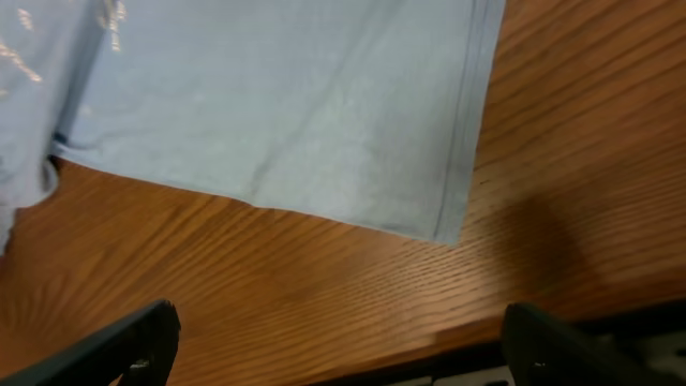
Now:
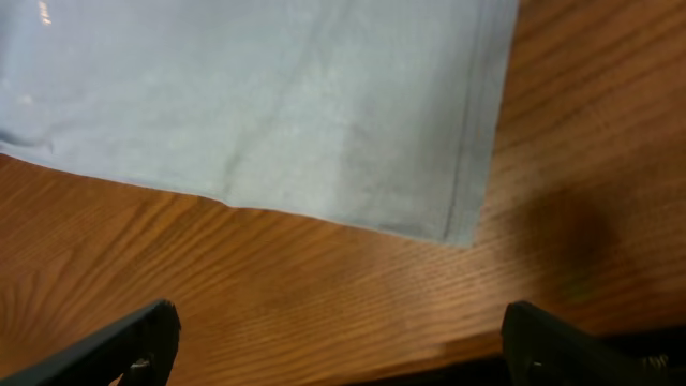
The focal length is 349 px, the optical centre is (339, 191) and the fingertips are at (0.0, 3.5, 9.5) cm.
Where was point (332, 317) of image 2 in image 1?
[338, 311]
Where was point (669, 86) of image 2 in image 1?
[602, 122]
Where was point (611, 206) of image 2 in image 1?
[565, 213]
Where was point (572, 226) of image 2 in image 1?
[538, 229]
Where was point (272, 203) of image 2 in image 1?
[293, 205]
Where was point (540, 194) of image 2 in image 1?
[511, 203]
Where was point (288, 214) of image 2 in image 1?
[306, 216]
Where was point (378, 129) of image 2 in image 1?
[384, 146]
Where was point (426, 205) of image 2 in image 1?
[420, 210]
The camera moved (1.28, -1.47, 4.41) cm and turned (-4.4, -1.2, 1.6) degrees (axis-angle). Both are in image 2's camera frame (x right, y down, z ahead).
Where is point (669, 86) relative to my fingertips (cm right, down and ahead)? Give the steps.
Same point in image 1: (602, 122)
Lens distortion: small
Without the rotation = (602, 122) rotated by (4.4, 1.2, -1.6) degrees = (616, 85)
Parallax in x = 616 − 669 = -53 px
Pixels from centre = 616 − 339 = 277 px
Depth = (focal length × move right − pixels from centre × move ahead) ÷ parallax = (349 × 1.28 − 277 × 4.41) ÷ (-53) = (446.72 − 1221.57) ÷ (-53) = -774.85 ÷ (-53) = 14.6 cm
Right of the camera = (x − centre x) × depth ÷ focal length = (669 − 339) × 14.6 ÷ 349 = 13.8 cm
Down from the camera = (y − centre y) × depth ÷ focal length = (86 − 191) × 14.6 ÷ 349 = -4.4 cm
From the fingertips = (right, down, depth) − fingertips = (13.8, -4.4, 14.6) − (0.0, 3.5, 9.5) = (13.8, -7.9, 5.1) cm
Is that point where the fingertips would close? no
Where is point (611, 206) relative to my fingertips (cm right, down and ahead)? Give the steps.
Same point in image 1: (565, 213)
Lens distortion: small
Without the rotation = (565, 213) rotated by (4.4, 1.2, -1.6) degrees = (575, 180)
Parallax in x = 575 − 611 = -36 px
Pixels from centre = 575 − 339 = 236 px
Depth = (focal length × move right − pixels from centre × move ahead) ÷ parallax = (349 × 1.28 − 236 × 4.41) ÷ (-36) = (446.72 − 1040.76) ÷ (-36) = -594.04 ÷ (-36) = 16.5 cm
Right of the camera = (x − centre x) × depth ÷ focal length = (611 − 339) × 16.5 ÷ 349 = 12.9 cm
Down from the camera = (y − centre y) × depth ÷ focal length = (206 − 191) × 16.5 ÷ 349 = 0.7 cm
From the fingertips = (right, down, depth) − fingertips = (12.9, 0.7, 16.5) − (0.0, 3.5, 9.5) = (12.9, -2.8, 7.0) cm
Is that point where the fingertips would close? no
